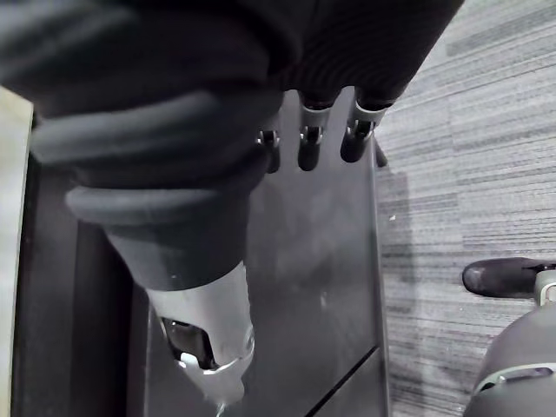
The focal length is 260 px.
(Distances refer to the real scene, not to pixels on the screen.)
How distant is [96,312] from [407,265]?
2.003ft

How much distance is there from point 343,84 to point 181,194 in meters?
0.067

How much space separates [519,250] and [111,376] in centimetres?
63.1

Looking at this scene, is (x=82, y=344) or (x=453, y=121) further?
(x=453, y=121)

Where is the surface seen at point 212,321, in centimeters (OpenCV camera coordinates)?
(-1.5, 2.7, 6.7)

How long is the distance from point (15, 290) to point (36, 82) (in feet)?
0.196

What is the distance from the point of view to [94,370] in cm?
8.4

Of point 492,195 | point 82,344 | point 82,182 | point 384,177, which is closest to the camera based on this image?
point 82,182

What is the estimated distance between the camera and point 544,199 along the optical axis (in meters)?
0.458

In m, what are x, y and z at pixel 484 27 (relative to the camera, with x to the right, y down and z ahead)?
(0.453, -0.404, 0.545)

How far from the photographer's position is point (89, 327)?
8.4cm

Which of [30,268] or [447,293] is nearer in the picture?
[30,268]

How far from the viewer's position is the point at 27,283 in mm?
72

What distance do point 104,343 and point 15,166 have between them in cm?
6.1

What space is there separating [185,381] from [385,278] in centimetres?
57.6

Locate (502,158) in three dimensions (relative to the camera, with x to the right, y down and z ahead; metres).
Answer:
(0.450, -0.115, 0.506)

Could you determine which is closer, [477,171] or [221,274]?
[221,274]

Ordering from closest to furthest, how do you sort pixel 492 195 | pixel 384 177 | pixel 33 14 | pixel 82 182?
pixel 33 14 < pixel 82 182 < pixel 492 195 < pixel 384 177

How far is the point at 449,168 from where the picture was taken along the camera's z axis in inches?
21.84

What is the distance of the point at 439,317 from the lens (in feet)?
1.735

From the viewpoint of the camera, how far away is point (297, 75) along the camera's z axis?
0.248 ft

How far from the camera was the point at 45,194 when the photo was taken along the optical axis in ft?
0.251

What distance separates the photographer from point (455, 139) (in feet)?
1.823
